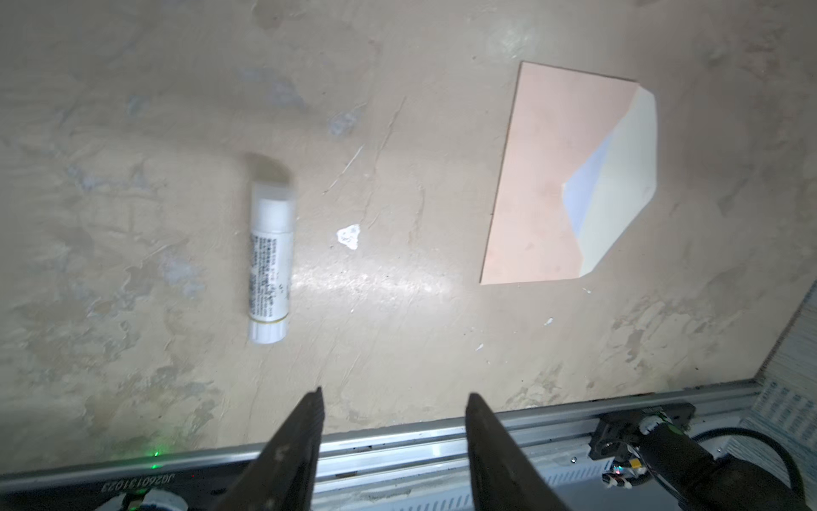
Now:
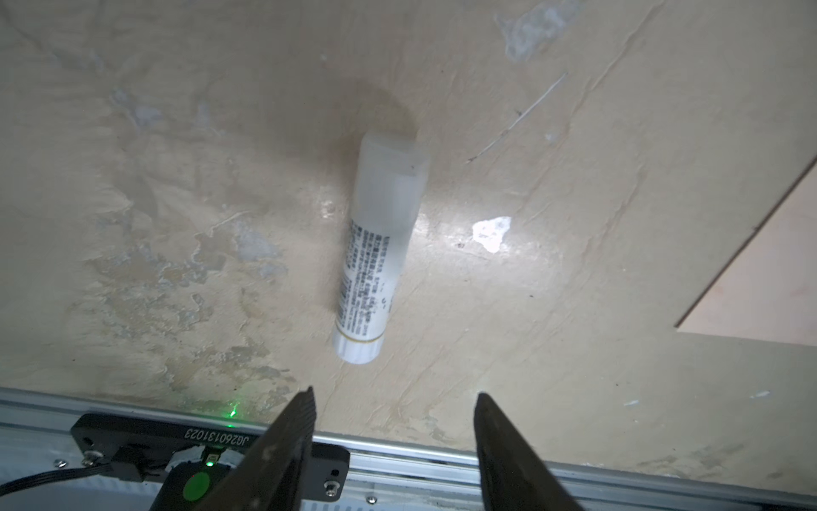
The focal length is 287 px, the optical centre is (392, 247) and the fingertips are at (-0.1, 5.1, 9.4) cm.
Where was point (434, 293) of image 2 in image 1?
[322, 286]
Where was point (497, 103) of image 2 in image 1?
[331, 159]
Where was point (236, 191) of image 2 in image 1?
[163, 229]
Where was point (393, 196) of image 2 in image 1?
[276, 214]
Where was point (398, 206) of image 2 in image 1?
[280, 219]
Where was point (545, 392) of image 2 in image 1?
[421, 352]
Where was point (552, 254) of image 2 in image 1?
[391, 245]
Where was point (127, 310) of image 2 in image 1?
[49, 352]
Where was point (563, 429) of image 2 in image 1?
[445, 382]
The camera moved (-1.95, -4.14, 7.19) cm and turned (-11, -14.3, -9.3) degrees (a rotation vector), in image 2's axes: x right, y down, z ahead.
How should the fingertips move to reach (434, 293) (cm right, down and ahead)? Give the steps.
In image 1: (322, 286)
Lens distortion: small
Corrected for the turn = (322, 286) rotated by (11, 14.3, 9.3) degrees = (394, 225)
Disparity in y = 225 - 293 = -68 px
Pixels from centre = 225 - 247 = -22 px
Depth = (focal length * move down - pixels from centre * move ahead) / disparity = (287 * (-4.14) - (-22) * 7.19) / (-68) = (-1188.18 - (-158.18)) / (-68) = -1030 / (-68) = 15.1 cm
Right of the camera = (x - centre x) * depth / focal length = (434 - 392) * 15.1 / 287 = 2.2 cm
Down from the camera = (y - centre y) * depth / focal length = (293 - 247) * 15.1 / 287 = 2.4 cm
From the fingertips = (right, down, depth) - fingertips = (2.2, 2.4, 15.1) - (-0.1, 5.1, 9.4) = (2.3, -2.7, 5.7) cm
Between the fingers? no
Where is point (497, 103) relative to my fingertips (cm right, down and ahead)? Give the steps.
In image 1: (331, 159)
Lens distortion: small
Corrected for the turn = (331, 159) rotated by (11, 14.3, 9.3) degrees = (422, 92)
Disparity in x = 422 - 497 = -75 px
Pixels from centre = 422 - 392 = 30 px
Depth = (focal length * move right - pixels from centre * move ahead) / disparity = (287 * (-1.95) - 30 * 7.19) / (-75) = (-559.65 - 215.7) / (-75) = -775.35 / (-75) = 10.3 cm
Right of the camera: about 3.8 cm
Down from the camera: about -4.8 cm
From the fingertips = (right, down, depth) - fingertips = (3.8, -4.8, 10.3) - (-0.1, 5.1, 9.4) = (3.9, -9.9, 0.9) cm
Between the fingers? no
